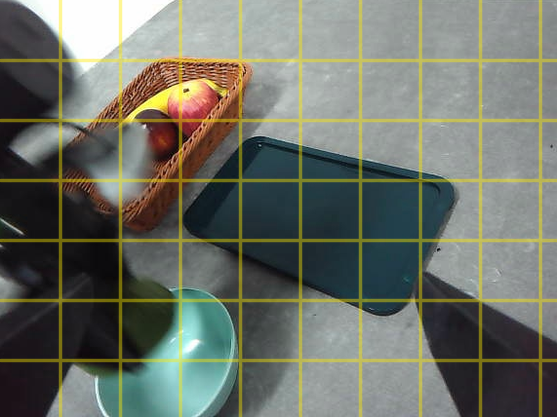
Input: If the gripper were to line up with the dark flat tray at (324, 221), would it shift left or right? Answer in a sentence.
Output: To line up with the dark flat tray at (324, 221), the gripper must shift right.
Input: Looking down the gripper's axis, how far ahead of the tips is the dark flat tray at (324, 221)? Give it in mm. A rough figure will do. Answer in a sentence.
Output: The axial distance from the jaws to the dark flat tray at (324, 221) is 313 mm.
